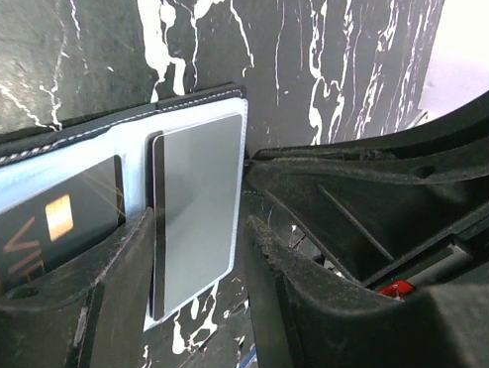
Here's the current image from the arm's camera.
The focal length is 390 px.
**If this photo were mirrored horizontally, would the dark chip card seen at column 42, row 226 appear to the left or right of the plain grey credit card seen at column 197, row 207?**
Right

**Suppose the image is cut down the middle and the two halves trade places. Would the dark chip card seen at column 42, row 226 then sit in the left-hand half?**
No

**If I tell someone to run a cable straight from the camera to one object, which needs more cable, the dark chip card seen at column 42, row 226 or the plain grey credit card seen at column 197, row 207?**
The plain grey credit card

